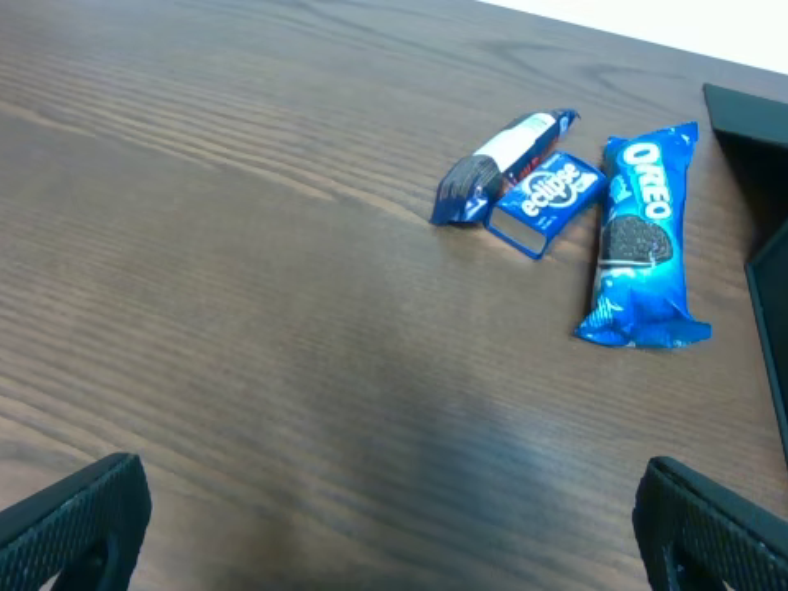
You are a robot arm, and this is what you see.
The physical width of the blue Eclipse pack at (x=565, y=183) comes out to 35 millimetres.
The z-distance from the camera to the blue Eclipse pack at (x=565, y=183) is 318 millimetres.
